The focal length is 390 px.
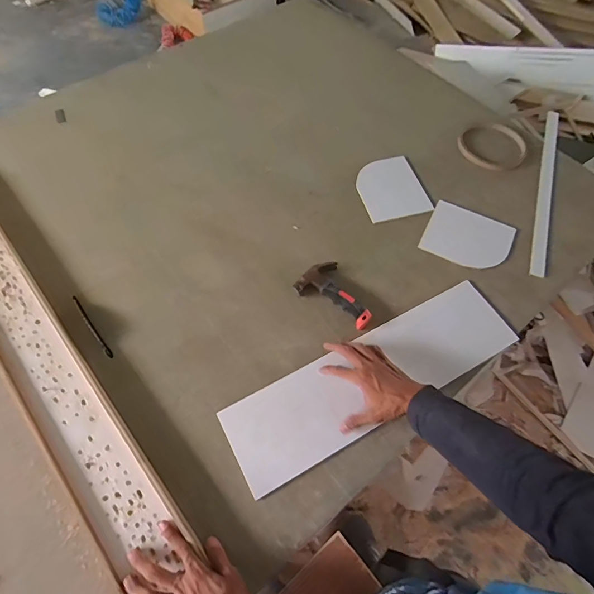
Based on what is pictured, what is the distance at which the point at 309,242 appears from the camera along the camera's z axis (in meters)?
0.84

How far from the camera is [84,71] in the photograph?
2.24 m

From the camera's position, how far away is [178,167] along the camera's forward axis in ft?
3.04

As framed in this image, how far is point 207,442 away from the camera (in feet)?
2.08

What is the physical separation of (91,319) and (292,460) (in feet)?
1.46

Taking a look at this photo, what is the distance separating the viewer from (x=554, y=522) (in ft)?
1.38

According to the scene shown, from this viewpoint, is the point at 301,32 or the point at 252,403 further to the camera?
the point at 301,32

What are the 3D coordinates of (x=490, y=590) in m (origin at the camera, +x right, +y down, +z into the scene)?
(0.186, 0.283, 0.377)

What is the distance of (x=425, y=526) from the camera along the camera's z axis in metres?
1.24

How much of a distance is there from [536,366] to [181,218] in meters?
1.30

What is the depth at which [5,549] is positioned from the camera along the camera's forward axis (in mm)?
558

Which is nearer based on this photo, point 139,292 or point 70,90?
point 139,292

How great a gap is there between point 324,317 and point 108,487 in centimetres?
44.7

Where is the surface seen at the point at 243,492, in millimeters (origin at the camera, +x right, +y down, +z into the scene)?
(-82, 301, 601)

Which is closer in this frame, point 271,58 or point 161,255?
point 161,255

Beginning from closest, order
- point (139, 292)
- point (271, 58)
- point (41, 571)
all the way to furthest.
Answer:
point (41, 571), point (139, 292), point (271, 58)

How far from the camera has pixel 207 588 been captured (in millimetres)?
491

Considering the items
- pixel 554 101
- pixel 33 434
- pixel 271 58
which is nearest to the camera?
pixel 33 434

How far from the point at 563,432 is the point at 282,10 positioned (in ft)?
5.45

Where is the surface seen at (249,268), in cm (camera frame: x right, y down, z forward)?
(-9.7, -5.8, 80.7)

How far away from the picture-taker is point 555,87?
1.84 meters

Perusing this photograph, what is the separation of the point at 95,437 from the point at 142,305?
246 millimetres

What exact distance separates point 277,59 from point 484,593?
1.34m
